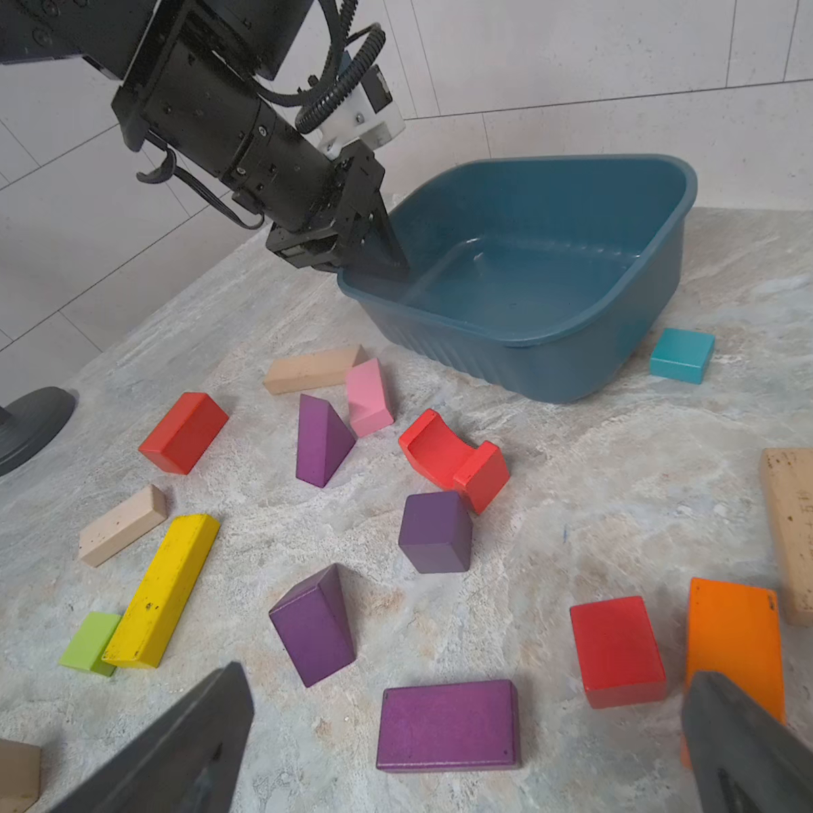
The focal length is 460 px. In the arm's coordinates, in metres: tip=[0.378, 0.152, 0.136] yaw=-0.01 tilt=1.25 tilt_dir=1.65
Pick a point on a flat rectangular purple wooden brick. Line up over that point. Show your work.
Flat rectangular purple wooden brick: pixel (446, 725)
Where the gripper would land: (555, 788)
Offset right in the picture ≈ -0.041 m
Offset up in the picture ≈ 0.020 m
Picture right, in the arm's axes = (cos(yaw), sin(yaw)) = (cos(-0.01), sin(-0.01)) = (1.000, -0.010)
Picture up, in the arm's axes = (-sin(yaw), cos(yaw)) = (0.010, 1.000)
Move = offset right × picture right + offset up × picture up = -0.041 × (1.000, -0.010) + 0.020 × (0.010, 1.000) = (-0.041, 0.020) m
Goal = tip + move = (0.378, 0.152) + (-0.041, 0.020) = (0.337, 0.172) m
Distance to move = √((-0.041)² + 0.020²) = 0.046 m
Lined up before moving (within 0.02 m)? 0.046 ≥ 0.02, so no
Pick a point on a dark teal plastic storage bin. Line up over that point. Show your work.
Dark teal plastic storage bin: pixel (538, 353)
Where the gripper would land: (555, 788)
Offset right in the picture ≈ 0.022 m (as if seen from straight overhead; perspective puts the point's pixel left of the landing spot)
Offset up in the picture ≈ 0.168 m
Picture right, in the arm's axes = (cos(yaw), sin(yaw)) = (cos(-0.01), sin(-0.01)) = (1.000, -0.010)
Picture up, in the arm's axes = (-sin(yaw), cos(yaw)) = (0.010, 1.000)
Move = offset right × picture right + offset up × picture up = 0.022 × (1.000, -0.010) + 0.168 × (0.010, 1.000) = (0.024, 0.168) m
Goal = tip + move = (0.378, 0.152) + (0.024, 0.168) = (0.402, 0.320) m
Distance to move = √(0.024² + 0.168²) = 0.170 m
Lined up before moving (within 0.02 m)? 0.170 ≥ 0.02, so no
